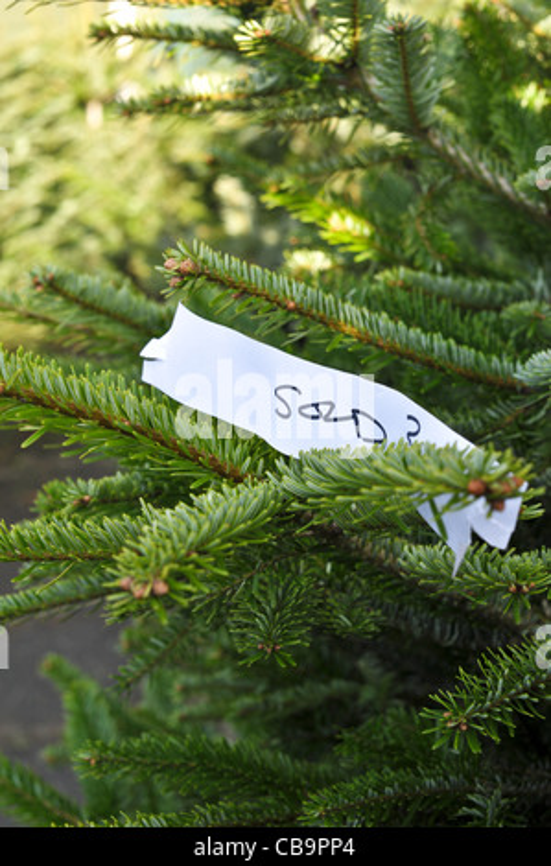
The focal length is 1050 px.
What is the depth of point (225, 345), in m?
0.447
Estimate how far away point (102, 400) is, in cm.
42.1
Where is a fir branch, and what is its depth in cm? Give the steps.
Position in the image: (338, 317)
Opposite edges: (168, 255), (526, 387)
Size in the image = sqrt((526 - 168)**2 + (387 - 255)**2) = 382 px
Real size ~ 17.9 cm
Depth = focal length * real size / size in the image = 1050 * 17.9 / 382 = 49.2 cm
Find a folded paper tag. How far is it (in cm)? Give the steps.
Position in the image: (304, 408)
Opposite edges: (150, 341), (518, 511)
Size in the image = sqrt((518 - 150)**2 + (511 - 341)**2) = 405 px
Real size ~ 17.1 cm
Depth = focal length * real size / size in the image = 1050 * 17.1 / 405 = 44.3 cm
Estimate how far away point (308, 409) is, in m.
0.443
